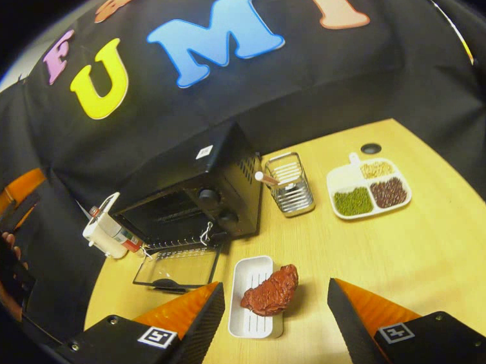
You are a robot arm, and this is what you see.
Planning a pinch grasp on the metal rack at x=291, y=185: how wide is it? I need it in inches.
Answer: About 3.1 in
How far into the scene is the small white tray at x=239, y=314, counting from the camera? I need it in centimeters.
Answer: About 27.5 cm
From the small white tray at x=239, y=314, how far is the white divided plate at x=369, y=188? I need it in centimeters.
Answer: About 34.9 cm
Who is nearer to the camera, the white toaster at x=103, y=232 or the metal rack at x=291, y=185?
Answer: The metal rack
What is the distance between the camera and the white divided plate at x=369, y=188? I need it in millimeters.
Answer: About 376 mm
